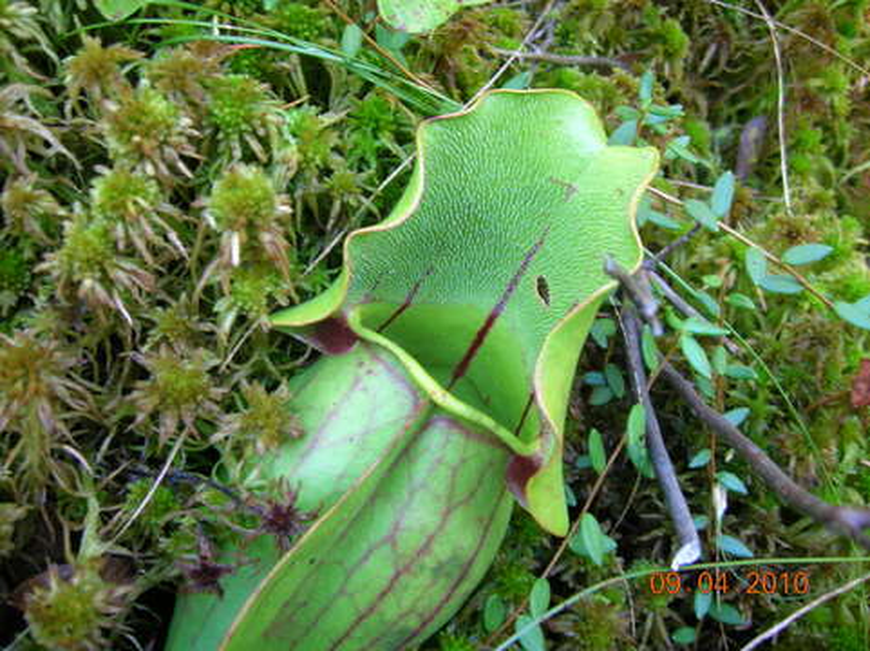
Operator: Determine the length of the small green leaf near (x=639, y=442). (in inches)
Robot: 0.5 inches
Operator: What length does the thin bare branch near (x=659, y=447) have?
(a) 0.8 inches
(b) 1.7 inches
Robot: (b) 1.7 inches
